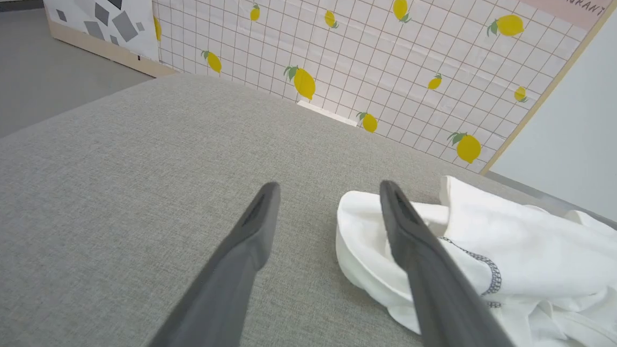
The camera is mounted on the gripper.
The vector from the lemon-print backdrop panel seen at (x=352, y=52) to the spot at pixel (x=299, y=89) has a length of 21.6 centimetres.
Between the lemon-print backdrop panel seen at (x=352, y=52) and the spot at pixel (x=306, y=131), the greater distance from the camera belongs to the lemon-print backdrop panel seen at (x=352, y=52).
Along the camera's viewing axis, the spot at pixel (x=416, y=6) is 68.9 centimetres out.
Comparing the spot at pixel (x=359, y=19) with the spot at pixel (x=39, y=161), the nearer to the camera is the spot at pixel (x=39, y=161).
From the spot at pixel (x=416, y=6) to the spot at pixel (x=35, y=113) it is 115.6 centimetres.
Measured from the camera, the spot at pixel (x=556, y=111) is 86.7 centimetres away.
